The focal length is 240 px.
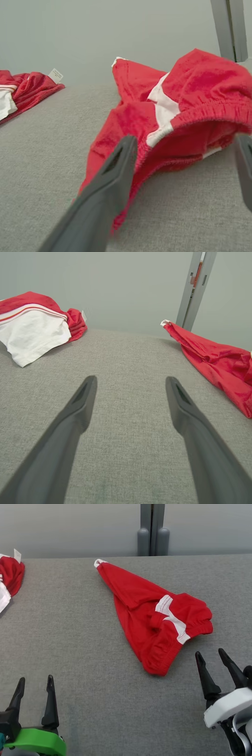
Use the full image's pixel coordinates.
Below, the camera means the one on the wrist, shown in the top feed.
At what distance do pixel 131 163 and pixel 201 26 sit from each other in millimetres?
637

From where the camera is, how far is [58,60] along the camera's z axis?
3.114 ft

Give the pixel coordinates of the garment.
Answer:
(186,94)

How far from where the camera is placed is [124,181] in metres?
0.090

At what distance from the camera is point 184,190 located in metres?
0.201

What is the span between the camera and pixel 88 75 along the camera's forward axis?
933 mm

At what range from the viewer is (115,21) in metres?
0.743

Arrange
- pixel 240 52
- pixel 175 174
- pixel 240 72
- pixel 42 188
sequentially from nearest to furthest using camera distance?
pixel 240 72, pixel 175 174, pixel 42 188, pixel 240 52

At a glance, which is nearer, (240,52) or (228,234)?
(228,234)

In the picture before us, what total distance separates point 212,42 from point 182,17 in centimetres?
10.8

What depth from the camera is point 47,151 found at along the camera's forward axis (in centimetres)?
34.4

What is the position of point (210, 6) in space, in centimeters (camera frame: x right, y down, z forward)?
(21.7, -30.8, 58.9)

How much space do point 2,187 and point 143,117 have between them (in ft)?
0.723

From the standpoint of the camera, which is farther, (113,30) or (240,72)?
(113,30)

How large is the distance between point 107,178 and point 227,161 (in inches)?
5.97

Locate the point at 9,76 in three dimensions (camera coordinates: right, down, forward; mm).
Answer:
(-233, -102, 546)

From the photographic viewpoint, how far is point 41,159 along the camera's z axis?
13.22 inches

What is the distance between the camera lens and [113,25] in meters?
0.754
